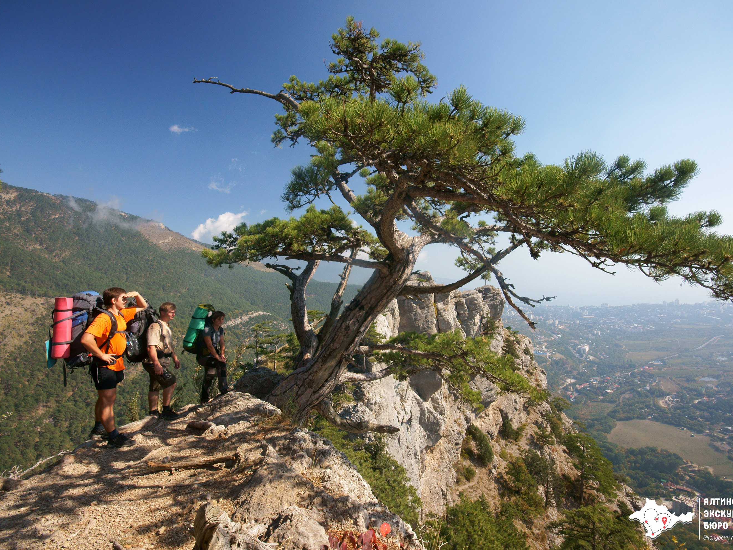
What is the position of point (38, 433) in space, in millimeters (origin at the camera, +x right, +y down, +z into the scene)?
(-48958, 23731, 45206)

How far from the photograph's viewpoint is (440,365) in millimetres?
5179

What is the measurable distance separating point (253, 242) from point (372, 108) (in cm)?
292

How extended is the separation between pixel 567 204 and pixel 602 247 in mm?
591

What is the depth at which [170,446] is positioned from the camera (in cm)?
341

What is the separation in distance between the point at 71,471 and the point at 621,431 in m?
83.1

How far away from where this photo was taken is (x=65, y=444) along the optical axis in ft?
139

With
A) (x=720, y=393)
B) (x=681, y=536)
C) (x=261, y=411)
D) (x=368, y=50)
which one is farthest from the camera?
(x=720, y=393)

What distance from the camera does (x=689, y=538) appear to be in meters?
26.2

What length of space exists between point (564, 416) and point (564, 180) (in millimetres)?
29438

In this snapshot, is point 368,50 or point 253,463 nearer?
point 253,463

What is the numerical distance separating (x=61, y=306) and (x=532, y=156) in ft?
16.4

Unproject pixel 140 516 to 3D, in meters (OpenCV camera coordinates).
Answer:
(-1.61, 1.73, 2.14)

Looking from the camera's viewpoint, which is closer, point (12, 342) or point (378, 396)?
point (378, 396)

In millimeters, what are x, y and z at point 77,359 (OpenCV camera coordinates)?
(-2907, 847, 3036)

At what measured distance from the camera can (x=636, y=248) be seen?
234cm

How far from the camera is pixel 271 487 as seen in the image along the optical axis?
2238mm

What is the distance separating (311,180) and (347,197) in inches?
27.7

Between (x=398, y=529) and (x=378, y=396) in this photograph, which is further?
(x=378, y=396)

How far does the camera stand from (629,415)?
210 ft

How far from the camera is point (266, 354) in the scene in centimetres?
1487

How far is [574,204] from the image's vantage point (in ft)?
8.01

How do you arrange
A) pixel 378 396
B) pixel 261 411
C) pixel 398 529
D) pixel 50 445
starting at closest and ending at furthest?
pixel 398 529 < pixel 261 411 < pixel 378 396 < pixel 50 445
